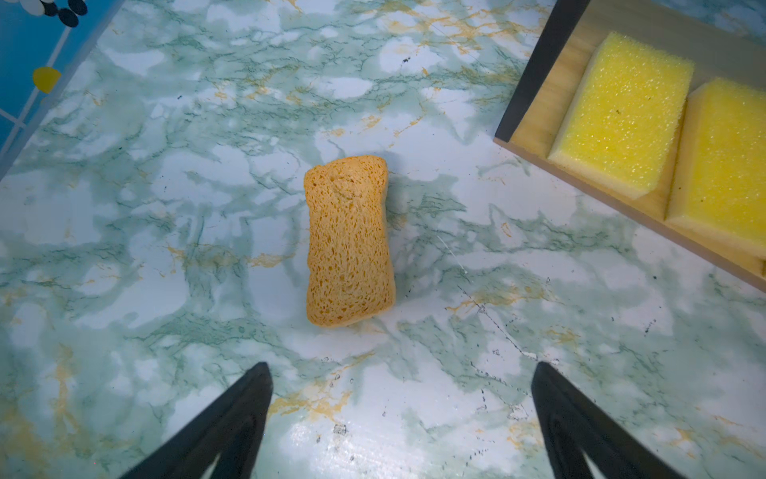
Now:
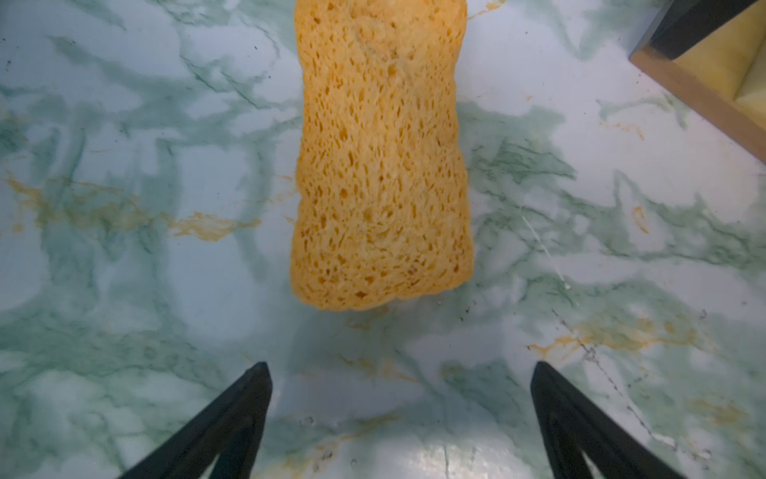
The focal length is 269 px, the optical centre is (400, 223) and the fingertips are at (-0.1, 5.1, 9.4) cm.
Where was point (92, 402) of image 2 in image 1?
[214, 358]
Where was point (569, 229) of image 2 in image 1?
[464, 240]
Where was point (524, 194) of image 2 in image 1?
[437, 223]
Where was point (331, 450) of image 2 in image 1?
[339, 374]
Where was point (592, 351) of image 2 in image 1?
[482, 307]
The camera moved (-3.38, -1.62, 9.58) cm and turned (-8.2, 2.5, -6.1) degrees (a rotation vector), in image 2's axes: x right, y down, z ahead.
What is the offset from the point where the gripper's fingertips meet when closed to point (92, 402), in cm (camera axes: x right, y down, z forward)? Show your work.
Match in image 1: (214, 358)
Lens distortion: small
Without the rotation = (214, 358) rotated by (8.2, -2.5, 6.1) degrees = (196, 296)
Shift in y = 296 − 402 = -106 px
Pixels from centre = 296 − 223 = 73 px
Depth = (focal length × move down − pixels from centre × move ahead) ÷ shift = (269 × (-1.62) − 73 × 9.58) ÷ (-106) = (-435.78 − 699.34) ÷ (-106) = -1135.12 ÷ (-106) = 10.7 cm
Right of the camera ≈ -12.3 cm
Down from the camera ≈ 6.6 cm
From the fingertips = (right, down, depth) − fingertips = (-12.3, 6.6, 10.7) − (-0.1, 5.1, 9.4) = (-12.2, 1.5, 1.3) cm
Is that point where the fingertips would close? no
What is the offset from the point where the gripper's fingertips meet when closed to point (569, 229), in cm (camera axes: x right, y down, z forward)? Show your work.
Match in image 1: (464, 240)
Lens distortion: small
Without the rotation = (464, 240) rotated by (8.2, -2.5, 6.1) degrees = (452, 208)
Shift in x = 452 − 569 = -117 px
Pixels from centre = 452 − 400 = 52 px
Depth = (focal length × move right − pixels from centre × move ahead) ÷ shift = (269 × (-3.38) − 52 × 9.58) ÷ (-117) = (-909.22 − 498.16) ÷ (-117) = -1407.38 ÷ (-117) = 12.0 cm
Right of the camera = (x − centre x) × depth ÷ focal length = (569 − 400) × 12.0 ÷ 269 = 7.5 cm
Down from the camera = (y − centre y) × depth ÷ focal length = (229 − 223) × 12.0 ÷ 269 = 0.3 cm
From the fingertips = (right, down, depth) − fingertips = (7.5, 0.3, 12.0) − (-0.1, 5.1, 9.4) = (7.6, -4.8, 2.6) cm
Is that point where the fingertips would close? no
